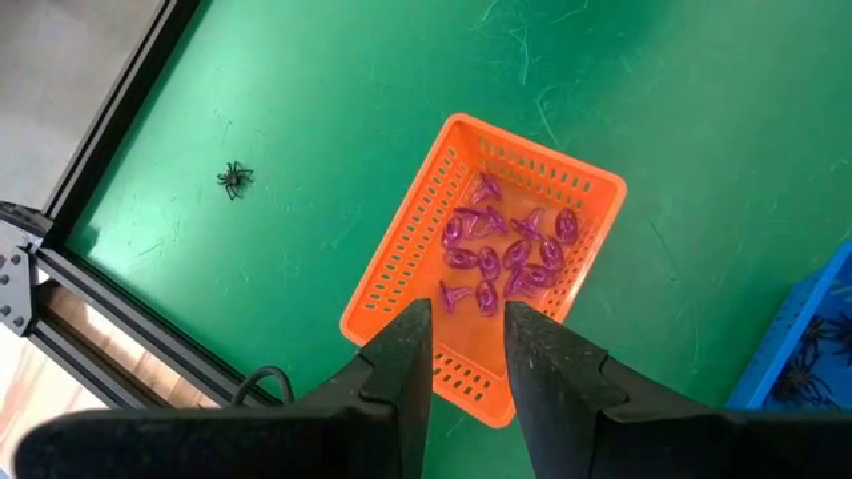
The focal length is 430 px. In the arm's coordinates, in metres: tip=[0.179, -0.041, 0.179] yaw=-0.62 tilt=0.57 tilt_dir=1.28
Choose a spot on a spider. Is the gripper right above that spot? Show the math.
Spider: pixel (800, 387)
Where the gripper would land: (502, 322)
Error right in the image ≈ 0.164 m
Error up in the image ≈ -0.037 m
Image right, in the arm's axes = (cos(yaw), sin(yaw)) = (cos(-0.62), sin(-0.62)) = (0.814, -0.581)
Image up, in the arm's axes = (-sin(yaw), cos(yaw)) = (0.581, 0.814)
Move = error right × image right + error up × image up = 0.164 × (0.814, -0.581) + (-0.037) × (0.581, 0.814) = (0.112, -0.125) m
Goal = tip + move = (0.179, -0.041) + (0.112, -0.125) = (0.291, -0.166) m
Length of the move = √(0.112² + (-0.125)²) = 0.168 m
Lined up (within 0.02 m)? 0.168 ≥ 0.02, so no
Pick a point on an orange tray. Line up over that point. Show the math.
Orange tray: pixel (549, 180)
Where the gripper would land: (502, 322)
Error right in the image ≈ 0.032 m
Error up in the image ≈ 0.087 m
Image right, in the arm's axes = (cos(yaw), sin(yaw)) = (cos(-0.62), sin(-0.62)) = (0.814, -0.581)
Image up, in the arm's axes = (-sin(yaw), cos(yaw)) = (0.581, 0.814)
Move = error right × image right + error up × image up = 0.032 × (0.814, -0.581) + 0.087 × (0.581, 0.814) = (0.077, 0.052) m
Goal = tip + move = (0.179, -0.041) + (0.077, 0.052) = (0.256, 0.011) m
Length of the move = √(0.077² + 0.052²) = 0.093 m
Lined up before the move (within 0.02 m)? 0.093 ≥ 0.02, so no
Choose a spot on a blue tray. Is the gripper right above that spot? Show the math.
Blue tray: pixel (820, 294)
Where the gripper would land: (502, 322)
Error right in the image ≈ 0.152 m
Error up in the image ≈ 0.013 m
Image right, in the arm's axes = (cos(yaw), sin(yaw)) = (cos(-0.62), sin(-0.62)) = (0.814, -0.581)
Image up, in the arm's axes = (-sin(yaw), cos(yaw)) = (0.581, 0.814)
Move = error right × image right + error up × image up = 0.152 × (0.814, -0.581) + 0.013 × (0.581, 0.814) = (0.131, -0.078) m
Goal = tip + move = (0.179, -0.041) + (0.131, -0.078) = (0.310, -0.119) m
Length of the move = √(0.131² + (-0.078)²) = 0.152 m
Lined up (within 0.02 m)? 0.152 ≥ 0.02, so no
